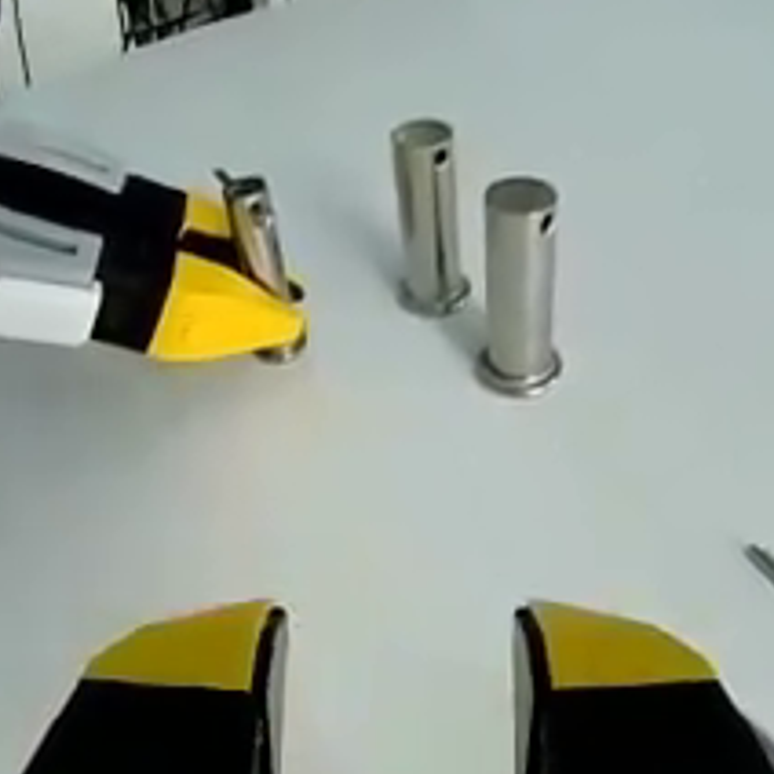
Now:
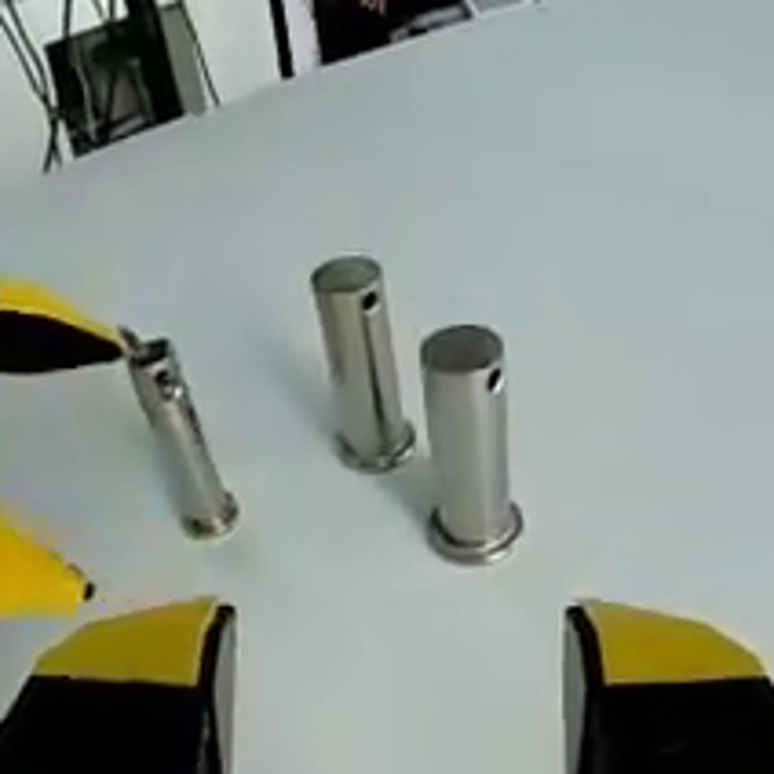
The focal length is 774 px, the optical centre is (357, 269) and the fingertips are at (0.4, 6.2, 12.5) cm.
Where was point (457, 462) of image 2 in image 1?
[507, 301]
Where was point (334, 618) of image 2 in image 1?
[384, 450]
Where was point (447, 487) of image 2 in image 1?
[496, 327]
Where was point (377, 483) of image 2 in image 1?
[433, 326]
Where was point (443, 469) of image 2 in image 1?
[494, 309]
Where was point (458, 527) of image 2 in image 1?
[504, 362]
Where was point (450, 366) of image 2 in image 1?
[510, 207]
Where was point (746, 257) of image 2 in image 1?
out of view
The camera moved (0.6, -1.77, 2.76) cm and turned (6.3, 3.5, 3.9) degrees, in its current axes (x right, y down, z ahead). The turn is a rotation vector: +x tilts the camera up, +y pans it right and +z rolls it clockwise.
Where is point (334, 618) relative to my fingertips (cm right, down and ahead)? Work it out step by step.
Match in image 1: (384, 450)
Lens distortion: too large to triangulate
Depth: about 18.6 cm
Right of the camera: about -0.6 cm
Down from the camera: about 9.1 cm
Offset = (right, down, depth) - fingertips = (-0.6, 9.1, 18.6) - (0.4, 6.2, 12.5) = (-1.0, 2.9, 6.1) cm
Between the fingers? no
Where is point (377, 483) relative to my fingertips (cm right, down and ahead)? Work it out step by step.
Match in image 1: (433, 326)
Lens distortion: small
Corrected for the turn = (433, 326) rotated by (-6.3, -3.5, -3.9) degrees = (393, 408)
Disparity in y = 408 - 483 = -75 px
Pixels from centre = 408 - 269 = 139 px
Depth = (focal length * move down - pixels from centre * move ahead) / disparity = (774 * (-1.77) - 139 * 2.76) / (-75) = (-1369.98 - 383.64) / (-75) = -1753.62 / (-75) = 23.4 cm
Right of the camera: about 0.6 cm
Down from the camera: about 6.6 cm
Offset = (right, down, depth) - fingertips = (0.6, 6.6, 23.4) - (0.4, 6.2, 12.5) = (0.2, 0.4, 10.9) cm
Between the fingers? no
